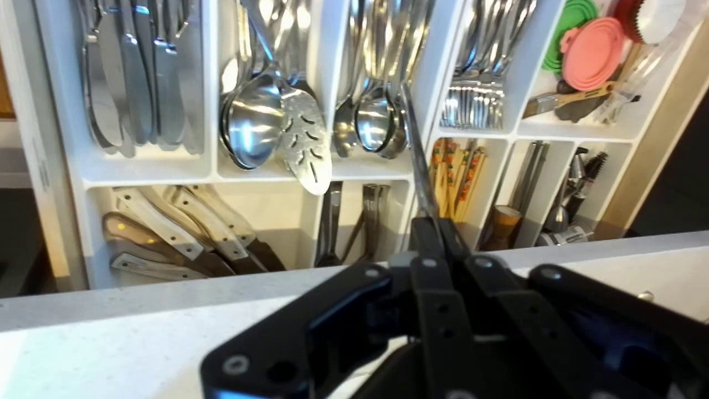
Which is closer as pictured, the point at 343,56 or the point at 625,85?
the point at 343,56

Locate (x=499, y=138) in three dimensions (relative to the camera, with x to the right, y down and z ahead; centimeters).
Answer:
(18.3, -8.0, 52.4)

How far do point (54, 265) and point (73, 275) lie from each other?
0.083ft

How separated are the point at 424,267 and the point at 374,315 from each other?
0.81 inches

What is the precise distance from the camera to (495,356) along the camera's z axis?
8.9cm

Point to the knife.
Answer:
[418, 152]

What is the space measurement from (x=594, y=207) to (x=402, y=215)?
368 millimetres

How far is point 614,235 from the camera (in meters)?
0.67

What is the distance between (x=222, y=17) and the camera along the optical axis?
373 millimetres

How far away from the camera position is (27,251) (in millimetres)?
392

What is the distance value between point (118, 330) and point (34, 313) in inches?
2.43

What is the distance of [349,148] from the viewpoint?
0.47m

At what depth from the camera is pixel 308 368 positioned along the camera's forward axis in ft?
0.28

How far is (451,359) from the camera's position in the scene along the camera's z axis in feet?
0.26

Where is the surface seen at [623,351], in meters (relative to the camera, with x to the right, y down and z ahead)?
(0.067, 0.038, 0.102)

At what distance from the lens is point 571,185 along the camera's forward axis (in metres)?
0.66

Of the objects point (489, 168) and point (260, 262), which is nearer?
point (260, 262)

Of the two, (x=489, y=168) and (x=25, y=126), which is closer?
(x=25, y=126)
